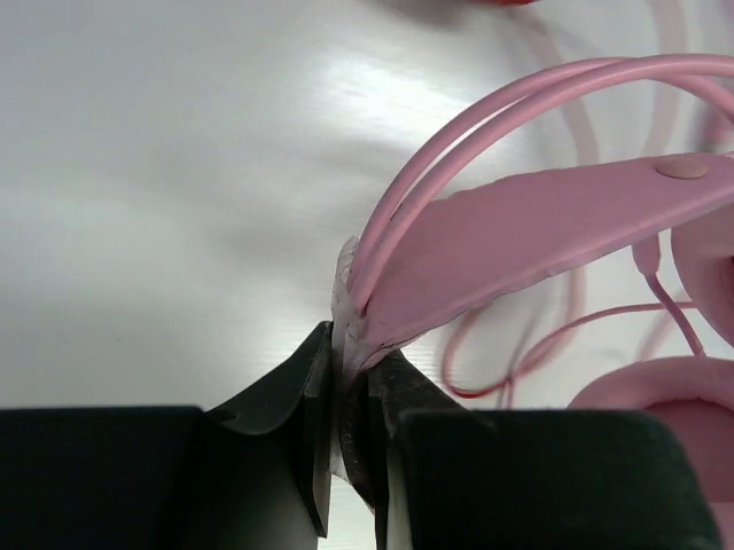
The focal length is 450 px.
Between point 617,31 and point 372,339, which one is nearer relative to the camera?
point 372,339

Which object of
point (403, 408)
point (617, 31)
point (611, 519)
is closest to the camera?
point (611, 519)

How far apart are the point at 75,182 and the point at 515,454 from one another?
0.748ft

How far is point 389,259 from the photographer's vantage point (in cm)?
11.5

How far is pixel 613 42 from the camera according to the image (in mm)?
264

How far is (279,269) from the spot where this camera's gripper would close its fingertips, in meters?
0.101

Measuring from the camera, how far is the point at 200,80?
20.5cm

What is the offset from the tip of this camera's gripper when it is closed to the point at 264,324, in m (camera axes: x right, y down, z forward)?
(-0.052, 0.007, 0.094)

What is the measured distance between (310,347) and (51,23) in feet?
0.598

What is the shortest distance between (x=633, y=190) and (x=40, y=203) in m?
0.232

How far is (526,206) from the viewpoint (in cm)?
12.2

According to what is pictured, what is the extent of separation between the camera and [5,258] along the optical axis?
0.653 feet

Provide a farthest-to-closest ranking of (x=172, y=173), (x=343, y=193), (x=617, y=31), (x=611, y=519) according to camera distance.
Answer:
1. (x=617, y=31)
2. (x=343, y=193)
3. (x=172, y=173)
4. (x=611, y=519)

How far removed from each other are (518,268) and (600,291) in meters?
0.238

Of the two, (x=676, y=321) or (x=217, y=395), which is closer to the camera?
(x=217, y=395)

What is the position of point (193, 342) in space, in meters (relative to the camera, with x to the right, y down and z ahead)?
(-0.093, 0.032, 0.234)

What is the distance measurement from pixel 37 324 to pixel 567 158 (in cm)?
30.2

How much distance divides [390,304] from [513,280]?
0.030m

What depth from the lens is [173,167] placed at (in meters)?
0.210

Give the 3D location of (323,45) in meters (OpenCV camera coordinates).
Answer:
(-0.023, -0.115, 0.217)

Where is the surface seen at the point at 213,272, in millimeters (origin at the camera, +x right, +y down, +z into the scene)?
(-80, -5, 228)

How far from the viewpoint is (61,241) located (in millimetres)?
204

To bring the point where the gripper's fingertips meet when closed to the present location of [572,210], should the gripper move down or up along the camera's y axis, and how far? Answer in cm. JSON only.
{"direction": "up", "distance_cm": 3.5}

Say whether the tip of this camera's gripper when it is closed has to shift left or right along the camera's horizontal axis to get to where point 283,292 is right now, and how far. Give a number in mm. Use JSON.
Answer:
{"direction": "left", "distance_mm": 41}

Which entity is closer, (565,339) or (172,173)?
(172,173)

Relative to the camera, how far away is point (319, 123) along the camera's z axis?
22.5 centimetres

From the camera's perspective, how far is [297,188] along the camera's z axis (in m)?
0.230
